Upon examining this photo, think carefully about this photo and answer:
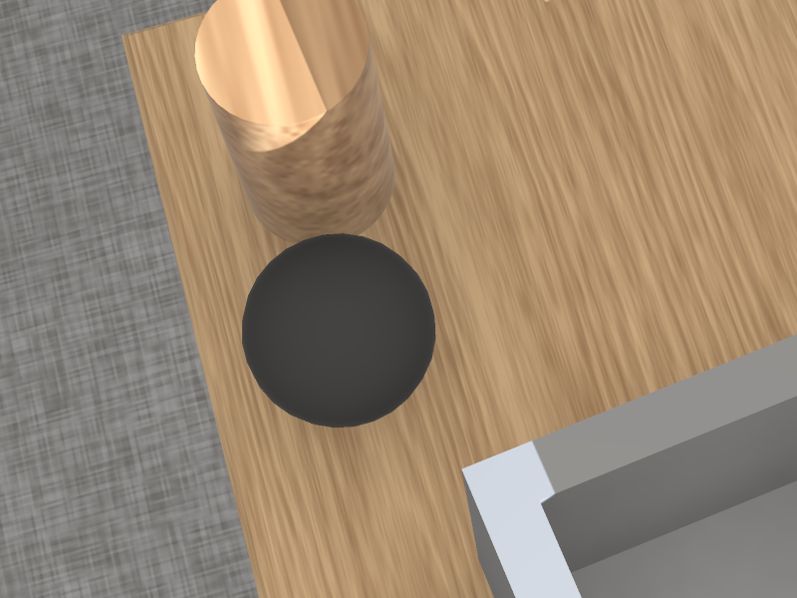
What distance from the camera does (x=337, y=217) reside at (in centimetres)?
42.5

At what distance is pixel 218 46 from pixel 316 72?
22mm

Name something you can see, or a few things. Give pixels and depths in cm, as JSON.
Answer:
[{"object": "ball", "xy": [339, 330], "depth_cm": 38.6}]

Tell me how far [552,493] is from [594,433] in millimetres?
14

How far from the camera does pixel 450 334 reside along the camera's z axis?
1.404ft

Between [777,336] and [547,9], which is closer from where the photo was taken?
[777,336]

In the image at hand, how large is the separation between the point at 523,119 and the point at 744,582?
123 mm

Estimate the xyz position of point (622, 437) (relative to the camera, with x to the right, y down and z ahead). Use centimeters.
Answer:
(4.1, 2.5, 33.8)

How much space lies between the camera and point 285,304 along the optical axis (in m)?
0.390

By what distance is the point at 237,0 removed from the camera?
0.389 metres

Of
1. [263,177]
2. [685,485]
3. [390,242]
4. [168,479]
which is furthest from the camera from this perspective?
[168,479]

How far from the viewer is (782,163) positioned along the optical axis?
0.436 metres

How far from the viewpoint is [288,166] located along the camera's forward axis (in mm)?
397

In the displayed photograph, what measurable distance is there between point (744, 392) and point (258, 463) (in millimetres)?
127

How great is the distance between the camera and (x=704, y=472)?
366mm

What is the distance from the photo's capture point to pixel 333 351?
15.22 inches

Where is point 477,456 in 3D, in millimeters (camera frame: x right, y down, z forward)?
(18, 36, 417)

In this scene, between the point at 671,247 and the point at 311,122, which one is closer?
the point at 311,122
